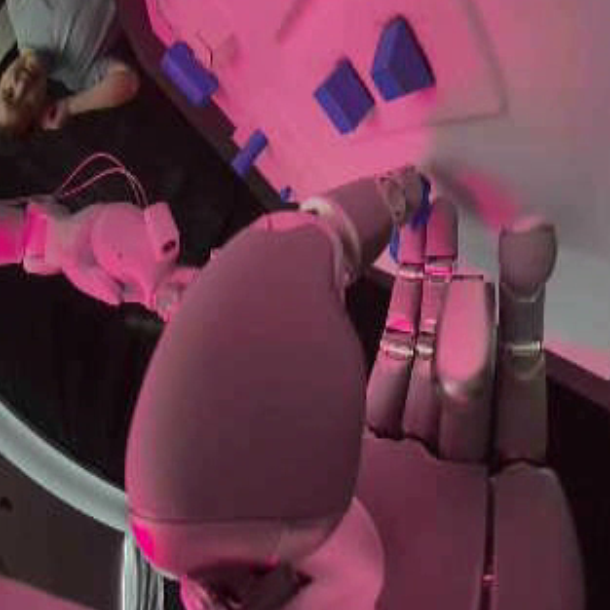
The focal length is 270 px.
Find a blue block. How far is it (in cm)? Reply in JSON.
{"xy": [343, 98], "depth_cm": 10.3}
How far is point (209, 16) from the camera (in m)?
0.136
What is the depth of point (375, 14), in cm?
7.5
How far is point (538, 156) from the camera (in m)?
0.076
